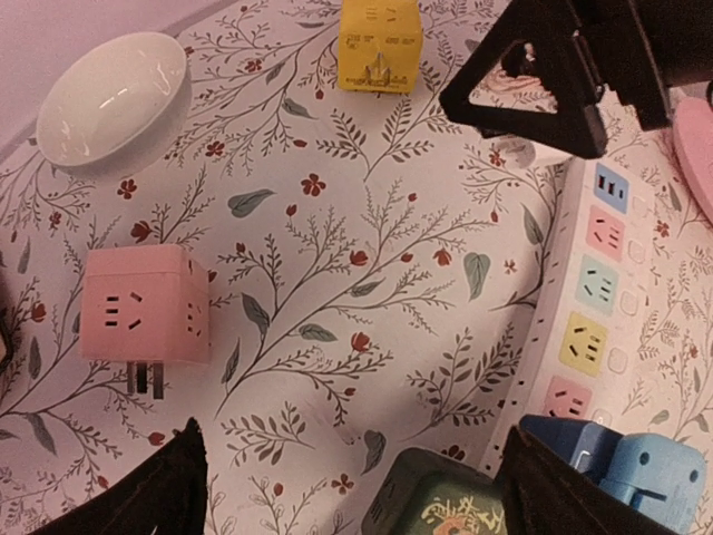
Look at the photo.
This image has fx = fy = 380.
How far should the end effector advance along its axis to be level with the pink cube plug located at (x=145, y=300)? Round it. Answer in a sentence.
The fingertips would come level with the pink cube plug located at (x=145, y=300) after a forward move of 8cm.
How far must I translate sideways so my jaws align with the pink cube plug located at (x=145, y=300)? Round it. Answer in a sentence.
To be in line with the pink cube plug located at (x=145, y=300), the fingertips should slide 10cm left.
